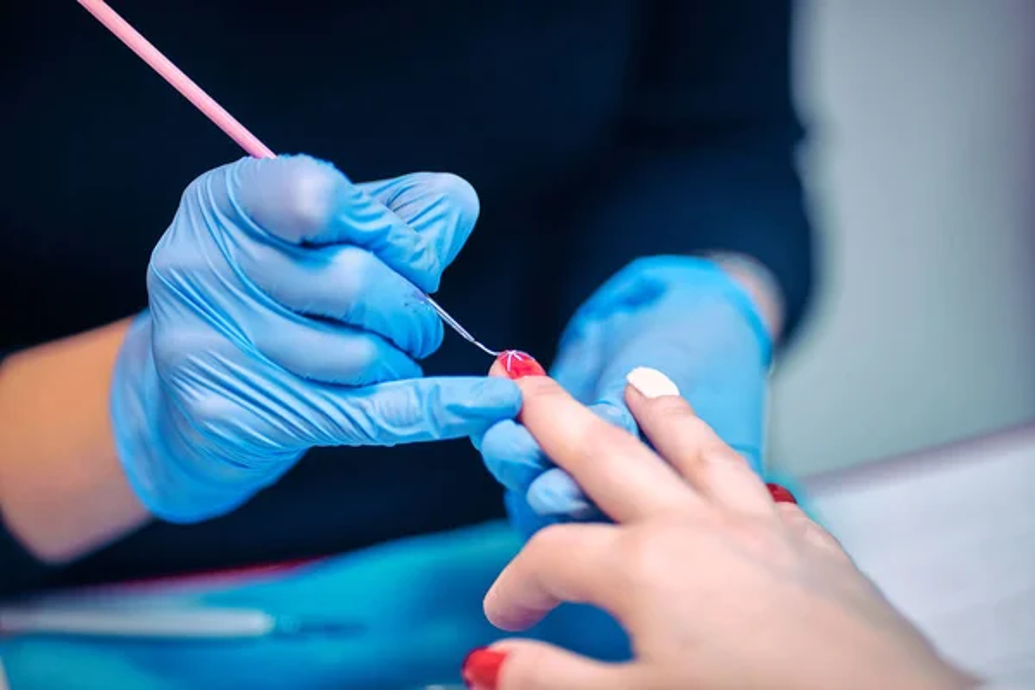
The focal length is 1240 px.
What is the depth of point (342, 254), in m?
0.371
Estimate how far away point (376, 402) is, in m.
0.383
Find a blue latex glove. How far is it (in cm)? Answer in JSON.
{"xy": [290, 330], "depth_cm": 37.7}
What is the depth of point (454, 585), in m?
0.476
